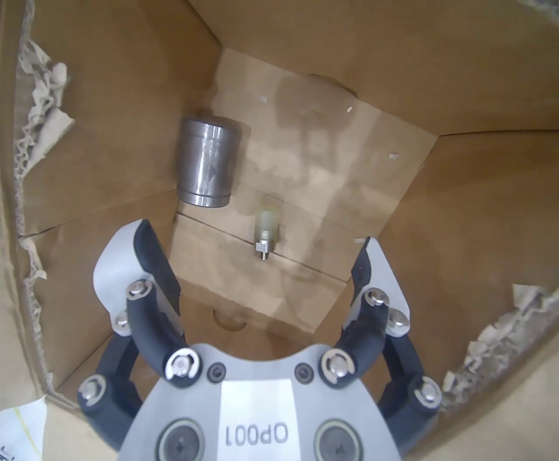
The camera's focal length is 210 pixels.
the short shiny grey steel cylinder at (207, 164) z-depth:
17.5 cm
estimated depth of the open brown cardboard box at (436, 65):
10.0 cm
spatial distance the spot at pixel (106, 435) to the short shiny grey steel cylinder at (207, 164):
16.5 cm
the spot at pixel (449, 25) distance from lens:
7.3 cm
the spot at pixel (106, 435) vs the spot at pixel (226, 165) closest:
The spot at pixel (106, 435)
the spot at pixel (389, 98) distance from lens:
15.8 cm
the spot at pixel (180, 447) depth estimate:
4.6 cm
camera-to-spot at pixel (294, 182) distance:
21.7 cm
